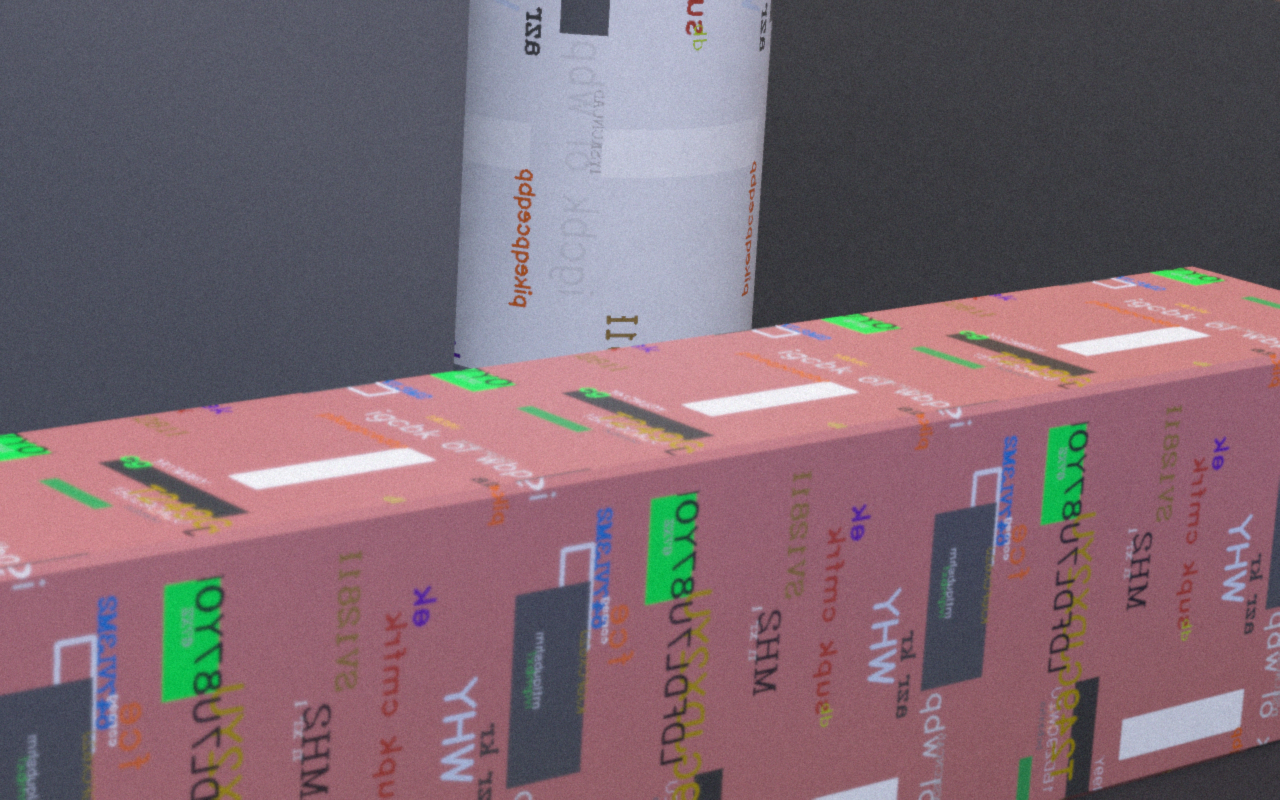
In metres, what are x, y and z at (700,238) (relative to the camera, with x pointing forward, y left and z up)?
(0.519, -0.009, 0.024)

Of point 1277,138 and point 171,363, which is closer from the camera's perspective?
point 171,363

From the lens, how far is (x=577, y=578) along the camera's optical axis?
324mm

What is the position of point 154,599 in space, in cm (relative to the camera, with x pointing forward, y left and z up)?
(29.5, 4.1, -1.7)

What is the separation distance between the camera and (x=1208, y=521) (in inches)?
14.99

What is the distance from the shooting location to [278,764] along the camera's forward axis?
30.7 centimetres

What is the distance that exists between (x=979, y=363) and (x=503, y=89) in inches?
6.13

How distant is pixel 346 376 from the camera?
1.571 ft

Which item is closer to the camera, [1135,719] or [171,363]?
[1135,719]

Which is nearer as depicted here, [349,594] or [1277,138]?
[349,594]

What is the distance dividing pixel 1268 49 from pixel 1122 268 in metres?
0.29

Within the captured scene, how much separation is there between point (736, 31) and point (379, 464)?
0.677 feet

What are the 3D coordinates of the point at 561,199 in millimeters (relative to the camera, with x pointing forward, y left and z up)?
(511, 11, 29)

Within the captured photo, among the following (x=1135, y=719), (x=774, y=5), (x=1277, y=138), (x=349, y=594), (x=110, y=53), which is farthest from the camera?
(x=774, y=5)

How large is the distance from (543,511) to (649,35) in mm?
197

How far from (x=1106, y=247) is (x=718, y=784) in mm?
332

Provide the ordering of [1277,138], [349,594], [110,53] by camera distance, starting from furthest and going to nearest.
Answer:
[1277,138]
[110,53]
[349,594]

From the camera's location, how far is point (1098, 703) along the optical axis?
0.38 m

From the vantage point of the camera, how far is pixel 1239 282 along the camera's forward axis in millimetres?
417

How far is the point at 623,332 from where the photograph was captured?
517 millimetres

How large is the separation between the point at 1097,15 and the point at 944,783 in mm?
611

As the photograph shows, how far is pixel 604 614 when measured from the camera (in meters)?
0.33

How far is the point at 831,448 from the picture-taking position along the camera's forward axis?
0.34 m
